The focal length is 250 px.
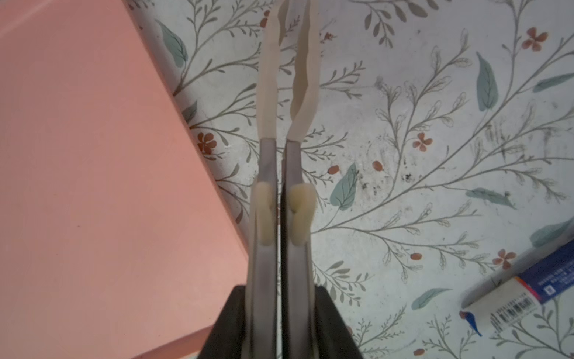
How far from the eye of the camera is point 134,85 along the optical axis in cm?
16.7

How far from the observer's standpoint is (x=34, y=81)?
16.9cm

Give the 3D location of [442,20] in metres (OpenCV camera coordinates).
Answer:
(0.099, -0.095, 0.153)

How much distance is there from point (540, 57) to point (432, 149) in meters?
0.082

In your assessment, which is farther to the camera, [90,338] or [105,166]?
[90,338]

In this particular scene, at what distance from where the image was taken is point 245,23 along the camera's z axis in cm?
15.7

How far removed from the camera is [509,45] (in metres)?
0.155

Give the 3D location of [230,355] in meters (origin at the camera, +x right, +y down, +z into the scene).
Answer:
(-0.015, 0.043, 0.067)

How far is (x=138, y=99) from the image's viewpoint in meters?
0.169

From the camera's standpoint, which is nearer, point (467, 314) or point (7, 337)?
point (467, 314)

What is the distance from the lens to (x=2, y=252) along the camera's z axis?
0.663 ft

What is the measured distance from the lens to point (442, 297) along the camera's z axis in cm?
19.7

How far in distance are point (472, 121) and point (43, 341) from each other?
0.380m

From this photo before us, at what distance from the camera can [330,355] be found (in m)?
0.066

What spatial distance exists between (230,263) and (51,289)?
15.5 centimetres

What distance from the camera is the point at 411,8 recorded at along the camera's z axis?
152 millimetres

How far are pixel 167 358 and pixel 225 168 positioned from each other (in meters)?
0.155

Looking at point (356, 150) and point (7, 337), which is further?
point (7, 337)

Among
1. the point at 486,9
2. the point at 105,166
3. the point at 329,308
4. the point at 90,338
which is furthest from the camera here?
the point at 90,338

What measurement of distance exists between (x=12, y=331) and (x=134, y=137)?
20.4 cm

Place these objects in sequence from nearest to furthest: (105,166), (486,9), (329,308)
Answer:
1. (329,308)
2. (486,9)
3. (105,166)

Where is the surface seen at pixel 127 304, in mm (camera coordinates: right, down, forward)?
(-132, 96, 208)

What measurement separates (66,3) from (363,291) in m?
0.286
